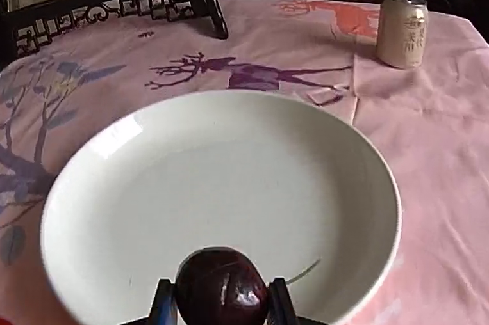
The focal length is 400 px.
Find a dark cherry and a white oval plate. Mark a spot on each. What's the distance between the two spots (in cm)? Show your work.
Dark cherry: pixel (221, 292), depth ≈ 10.9 cm
White oval plate: pixel (260, 174), depth ≈ 32.2 cm
Difference across the image ≈ 5.2 cm
Depth difference = 32.2 - 10.9 = 21.3 cm
Total distance = √(difference across the image² + depth difference²) = √(5.2² + 21.3²) = 21.9 cm
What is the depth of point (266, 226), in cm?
28.5
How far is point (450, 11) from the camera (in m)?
0.94
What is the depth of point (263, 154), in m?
0.34
